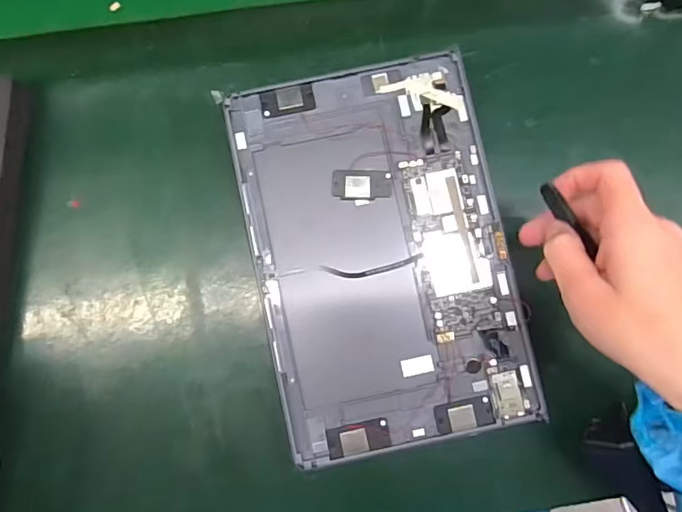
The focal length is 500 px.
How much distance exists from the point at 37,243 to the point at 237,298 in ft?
0.498

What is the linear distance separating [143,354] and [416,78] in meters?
0.272

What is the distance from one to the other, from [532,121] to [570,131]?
0.029 m

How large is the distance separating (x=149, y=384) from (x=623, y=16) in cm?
44.5

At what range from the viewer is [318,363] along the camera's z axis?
337 mm

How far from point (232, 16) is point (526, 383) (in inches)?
13.59

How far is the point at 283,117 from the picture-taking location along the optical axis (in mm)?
348

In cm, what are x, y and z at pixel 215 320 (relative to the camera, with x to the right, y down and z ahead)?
(-8.9, 4.6, 35.9)

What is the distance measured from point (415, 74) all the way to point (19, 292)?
1.052 feet

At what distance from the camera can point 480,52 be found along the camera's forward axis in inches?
15.11

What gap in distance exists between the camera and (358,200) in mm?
345

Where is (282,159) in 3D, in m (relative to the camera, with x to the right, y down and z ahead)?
(-0.040, -0.066, 0.346)

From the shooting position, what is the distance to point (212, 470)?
34.9 cm

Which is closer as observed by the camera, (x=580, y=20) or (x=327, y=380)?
(x=327, y=380)

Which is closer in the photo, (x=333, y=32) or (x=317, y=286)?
(x=317, y=286)

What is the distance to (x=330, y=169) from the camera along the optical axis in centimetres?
34.5

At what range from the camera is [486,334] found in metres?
0.335

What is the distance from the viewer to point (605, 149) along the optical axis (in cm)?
37.4

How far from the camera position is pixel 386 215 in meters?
0.344

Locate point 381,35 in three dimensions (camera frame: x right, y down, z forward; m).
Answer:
(0.030, -0.167, 0.382)

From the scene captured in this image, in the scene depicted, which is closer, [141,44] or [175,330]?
[175,330]
